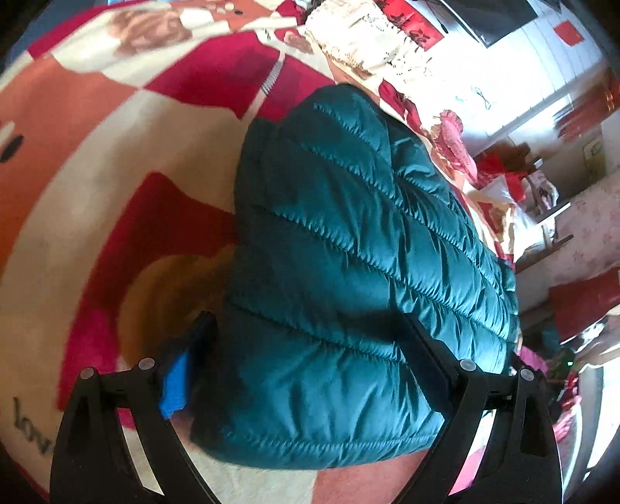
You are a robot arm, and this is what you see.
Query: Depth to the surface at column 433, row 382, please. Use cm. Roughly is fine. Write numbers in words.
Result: seven centimetres
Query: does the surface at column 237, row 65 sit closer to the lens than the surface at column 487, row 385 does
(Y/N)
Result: N
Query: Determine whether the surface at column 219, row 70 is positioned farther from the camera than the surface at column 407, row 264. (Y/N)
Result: Y
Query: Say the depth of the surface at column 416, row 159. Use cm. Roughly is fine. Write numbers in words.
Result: fifteen centimetres
